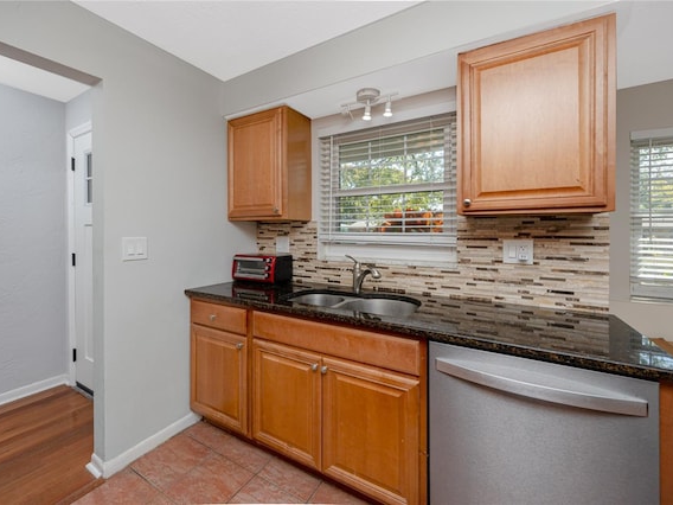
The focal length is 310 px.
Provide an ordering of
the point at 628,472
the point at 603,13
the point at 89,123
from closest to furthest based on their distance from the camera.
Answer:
the point at 628,472, the point at 603,13, the point at 89,123

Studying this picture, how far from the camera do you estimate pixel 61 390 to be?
2478 mm

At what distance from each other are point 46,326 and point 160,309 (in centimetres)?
151

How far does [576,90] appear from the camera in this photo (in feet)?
4.15

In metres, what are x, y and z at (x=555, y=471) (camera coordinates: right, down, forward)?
(0.72, 0.72, 1.04)

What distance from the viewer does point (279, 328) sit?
1625 millimetres

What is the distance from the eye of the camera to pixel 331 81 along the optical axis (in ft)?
5.70

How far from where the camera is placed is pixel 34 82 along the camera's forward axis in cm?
222

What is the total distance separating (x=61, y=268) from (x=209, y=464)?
2.16 meters

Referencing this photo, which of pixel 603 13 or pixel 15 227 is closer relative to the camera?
pixel 603 13

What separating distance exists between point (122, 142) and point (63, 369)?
7.34ft

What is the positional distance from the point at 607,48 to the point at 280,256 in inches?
76.4

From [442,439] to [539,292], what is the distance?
0.91 meters

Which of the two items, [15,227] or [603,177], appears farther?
[15,227]

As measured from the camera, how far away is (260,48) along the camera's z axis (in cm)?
182

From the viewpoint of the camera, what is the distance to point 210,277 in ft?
7.12

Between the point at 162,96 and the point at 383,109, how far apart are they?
4.57 feet

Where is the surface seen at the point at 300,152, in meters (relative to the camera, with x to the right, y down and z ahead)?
(-0.27, -0.73, 2.21)

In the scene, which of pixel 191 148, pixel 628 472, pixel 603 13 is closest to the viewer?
pixel 628 472

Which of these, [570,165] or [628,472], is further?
[570,165]

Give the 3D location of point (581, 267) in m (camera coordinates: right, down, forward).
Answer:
(1.19, 0.07, 1.54)

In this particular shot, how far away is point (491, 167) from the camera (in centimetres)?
142

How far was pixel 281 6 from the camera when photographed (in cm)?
149
